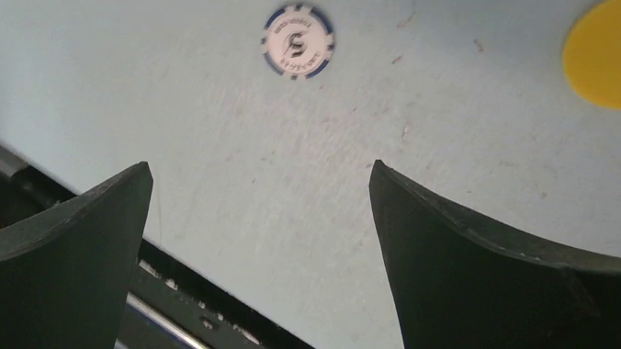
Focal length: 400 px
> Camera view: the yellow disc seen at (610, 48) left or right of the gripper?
Right for the yellow disc seen at (610, 48).
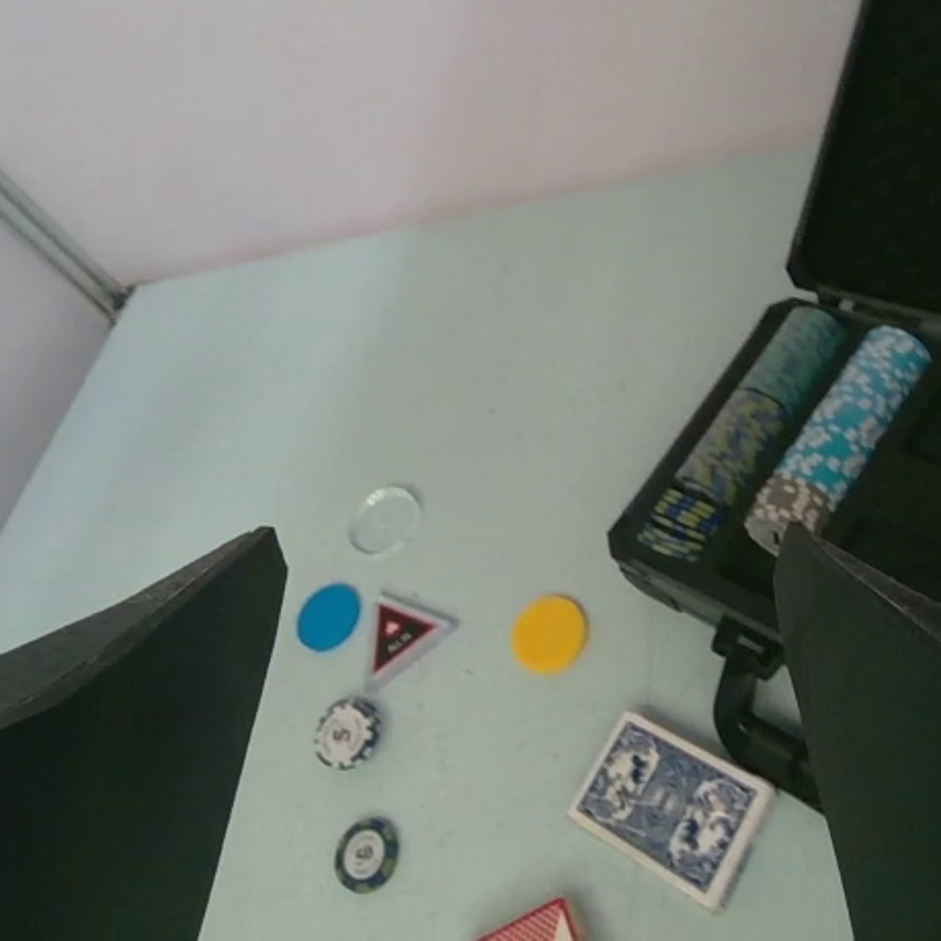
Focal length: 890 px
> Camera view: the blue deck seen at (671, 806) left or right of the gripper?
Right for the blue deck seen at (671, 806).
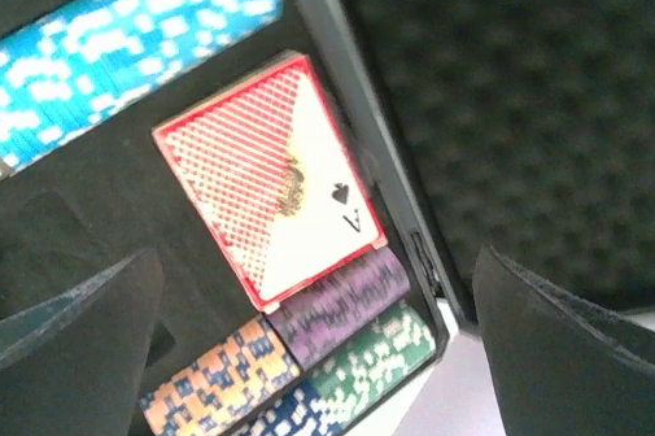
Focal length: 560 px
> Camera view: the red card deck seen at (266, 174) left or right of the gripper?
Left for the red card deck seen at (266, 174).
